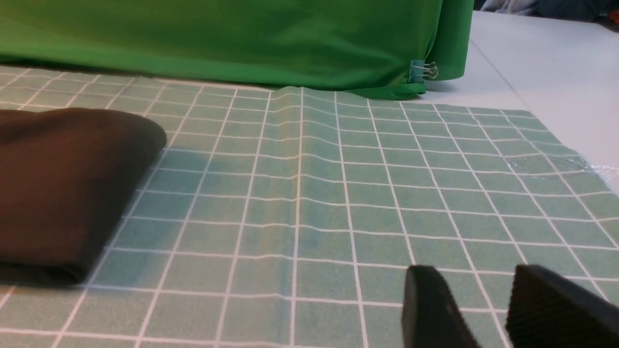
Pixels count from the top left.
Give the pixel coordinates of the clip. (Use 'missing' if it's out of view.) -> (422, 72)
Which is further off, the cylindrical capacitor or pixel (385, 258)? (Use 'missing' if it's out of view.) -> missing
